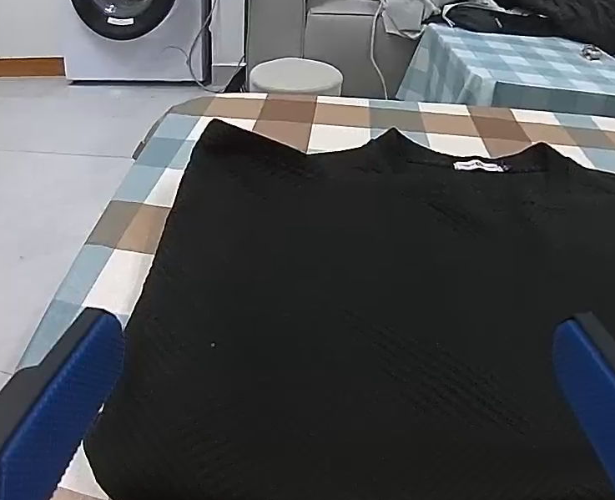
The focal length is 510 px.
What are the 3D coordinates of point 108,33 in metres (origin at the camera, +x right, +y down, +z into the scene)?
(-0.829, -0.854, 1.863)

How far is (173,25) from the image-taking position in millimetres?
1922

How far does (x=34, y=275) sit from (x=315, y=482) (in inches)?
42.78

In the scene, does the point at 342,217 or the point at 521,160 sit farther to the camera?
the point at 521,160

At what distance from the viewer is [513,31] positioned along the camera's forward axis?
1.642 meters

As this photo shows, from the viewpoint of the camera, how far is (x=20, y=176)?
142.9 cm

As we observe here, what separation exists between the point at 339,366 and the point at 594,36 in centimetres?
184.7

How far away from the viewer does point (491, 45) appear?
58.65 inches

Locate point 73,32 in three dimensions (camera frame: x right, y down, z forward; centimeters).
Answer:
(-101.8, -88.7, 188.9)

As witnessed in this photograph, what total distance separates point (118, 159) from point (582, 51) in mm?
1599

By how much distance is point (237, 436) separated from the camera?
0.259 m

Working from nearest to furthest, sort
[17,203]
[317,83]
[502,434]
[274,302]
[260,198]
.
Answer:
[502,434]
[274,302]
[260,198]
[17,203]
[317,83]

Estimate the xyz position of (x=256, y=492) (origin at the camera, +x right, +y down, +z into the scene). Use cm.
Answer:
(-2.5, 11.8, 23.0)

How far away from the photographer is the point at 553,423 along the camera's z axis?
0.906 feet

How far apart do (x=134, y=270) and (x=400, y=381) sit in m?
0.217

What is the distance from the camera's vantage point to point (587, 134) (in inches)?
25.85

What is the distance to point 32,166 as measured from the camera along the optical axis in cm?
148.7

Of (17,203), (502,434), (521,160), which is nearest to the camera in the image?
(502,434)

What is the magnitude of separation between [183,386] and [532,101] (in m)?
1.252

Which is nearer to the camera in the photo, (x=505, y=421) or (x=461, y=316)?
(x=505, y=421)

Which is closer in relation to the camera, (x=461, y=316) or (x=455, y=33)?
(x=461, y=316)

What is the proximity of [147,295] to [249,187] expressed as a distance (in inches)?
5.98

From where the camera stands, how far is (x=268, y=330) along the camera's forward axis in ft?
1.086
